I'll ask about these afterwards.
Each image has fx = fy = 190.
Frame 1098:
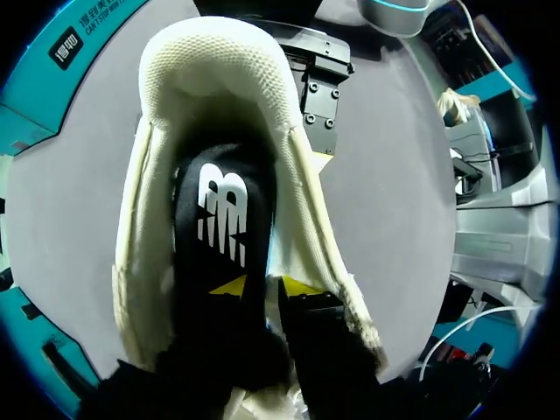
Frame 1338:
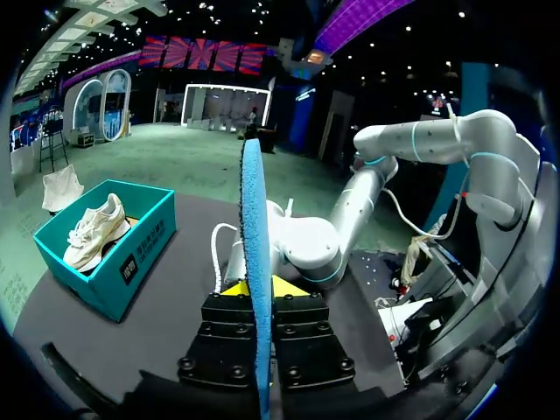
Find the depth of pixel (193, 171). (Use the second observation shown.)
It's roughly 3.212 meters from the lens.
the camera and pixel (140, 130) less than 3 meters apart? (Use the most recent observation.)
no
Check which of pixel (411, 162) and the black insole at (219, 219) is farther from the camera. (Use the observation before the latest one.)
The more distant is pixel (411, 162).
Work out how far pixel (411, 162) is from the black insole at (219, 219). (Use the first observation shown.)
About 0.231 meters apart.
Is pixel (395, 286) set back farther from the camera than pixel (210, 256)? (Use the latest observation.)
yes
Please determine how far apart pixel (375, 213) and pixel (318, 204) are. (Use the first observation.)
approx 0.126 meters
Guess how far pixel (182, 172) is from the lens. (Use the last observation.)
Its depth is about 3.061 meters.
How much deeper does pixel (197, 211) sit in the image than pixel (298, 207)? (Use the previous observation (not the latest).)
Pixel (197, 211) is farther by 0.024 meters.
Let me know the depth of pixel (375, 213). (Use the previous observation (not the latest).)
Around 0.168 meters.
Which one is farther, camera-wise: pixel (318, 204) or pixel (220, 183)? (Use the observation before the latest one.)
Pixel (220, 183) sits farther back.
